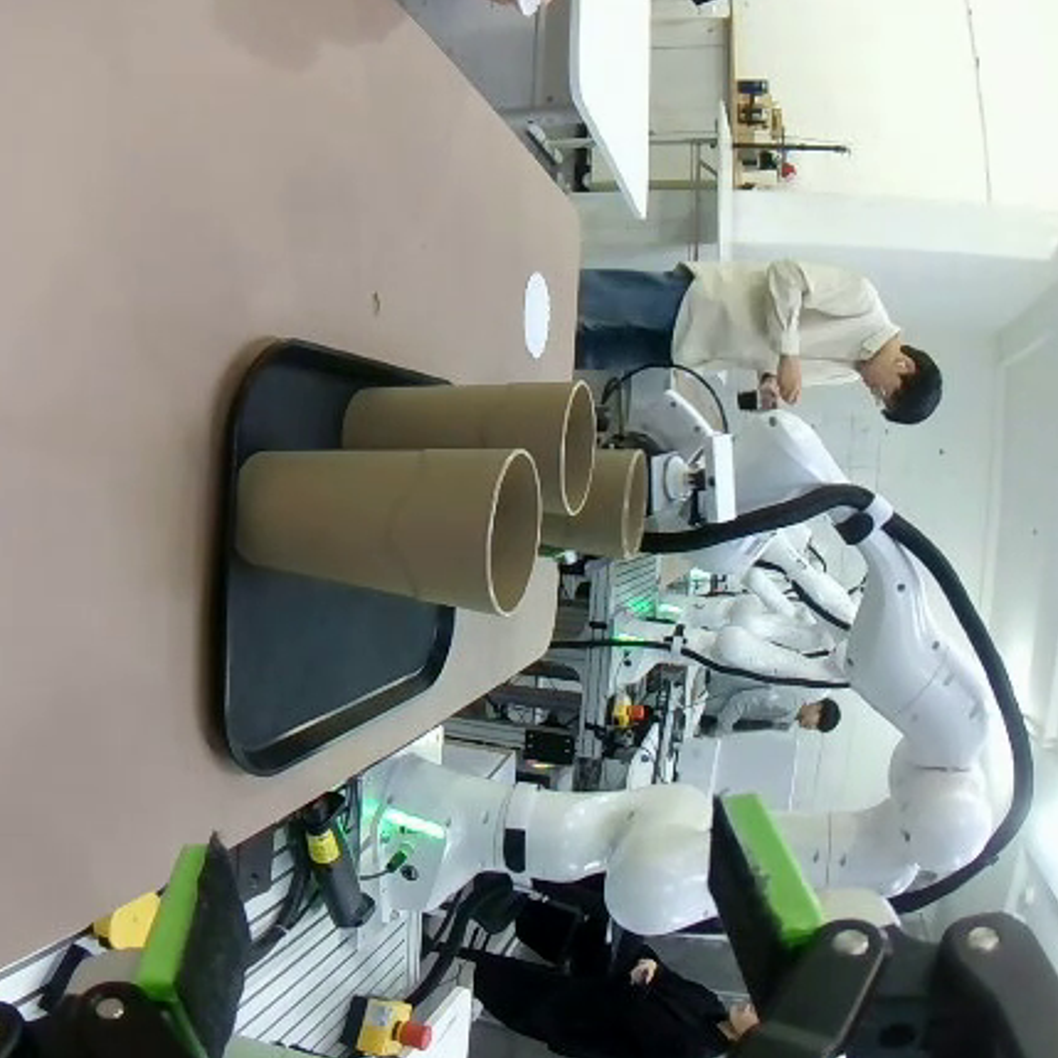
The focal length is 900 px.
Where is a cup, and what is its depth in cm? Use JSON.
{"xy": [440, 526], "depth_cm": 42.7}
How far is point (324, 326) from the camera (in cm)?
56.6
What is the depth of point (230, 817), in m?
0.508
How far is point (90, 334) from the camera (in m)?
0.372
